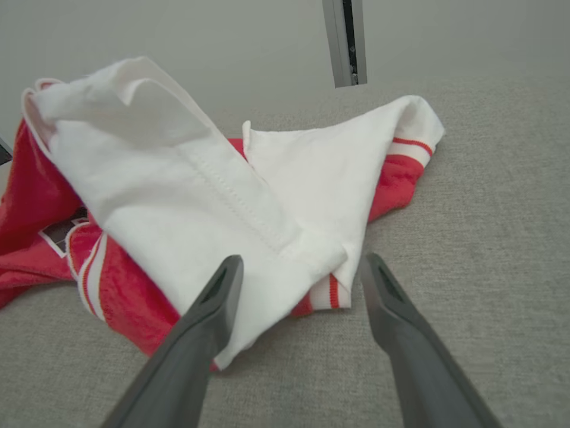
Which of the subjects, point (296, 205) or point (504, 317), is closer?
point (504, 317)

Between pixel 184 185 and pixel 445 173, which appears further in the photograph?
pixel 445 173

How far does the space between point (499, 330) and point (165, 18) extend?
72.1 centimetres

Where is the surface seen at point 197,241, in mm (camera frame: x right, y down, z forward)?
(-36, 11, 123)

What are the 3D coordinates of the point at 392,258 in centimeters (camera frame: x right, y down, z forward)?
(5.2, 2.1, 13.8)

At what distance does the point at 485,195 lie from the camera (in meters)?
0.152

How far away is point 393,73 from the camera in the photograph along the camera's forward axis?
0.589 m

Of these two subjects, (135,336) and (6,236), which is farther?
(6,236)

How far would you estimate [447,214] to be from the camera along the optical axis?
14.9 cm

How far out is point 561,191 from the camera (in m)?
0.142

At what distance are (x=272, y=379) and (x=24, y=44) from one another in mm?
926

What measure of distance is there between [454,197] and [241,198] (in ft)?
0.376

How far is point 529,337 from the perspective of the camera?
0.097 meters

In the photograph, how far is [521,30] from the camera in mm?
497

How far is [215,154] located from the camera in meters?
0.131

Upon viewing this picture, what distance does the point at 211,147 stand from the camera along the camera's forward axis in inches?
5.16

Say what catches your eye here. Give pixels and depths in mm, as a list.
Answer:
- white sleeve panel [203,195]: 126 mm

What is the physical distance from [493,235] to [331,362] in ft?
0.318
